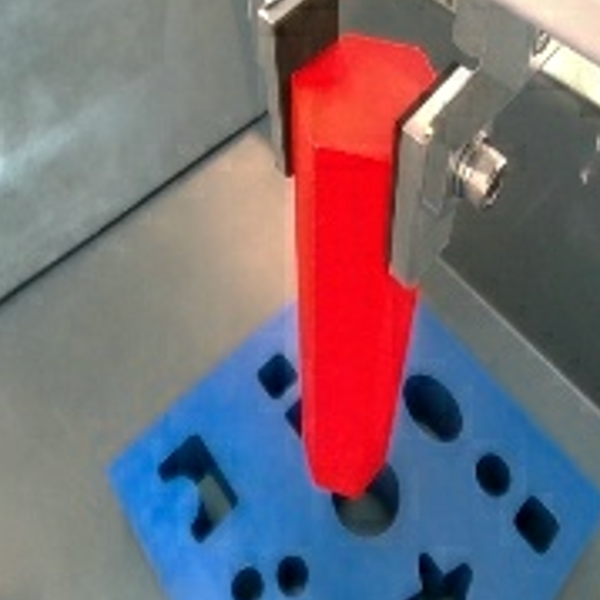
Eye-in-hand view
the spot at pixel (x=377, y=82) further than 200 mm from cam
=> No
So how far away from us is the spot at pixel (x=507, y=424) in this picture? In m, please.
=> 0.343 m
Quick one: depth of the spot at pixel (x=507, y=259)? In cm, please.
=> 42.2 cm
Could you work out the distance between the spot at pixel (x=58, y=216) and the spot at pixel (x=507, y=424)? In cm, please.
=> 41.2 cm
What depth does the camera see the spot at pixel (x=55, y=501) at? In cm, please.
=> 38.9 cm
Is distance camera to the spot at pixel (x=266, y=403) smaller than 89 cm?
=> Yes
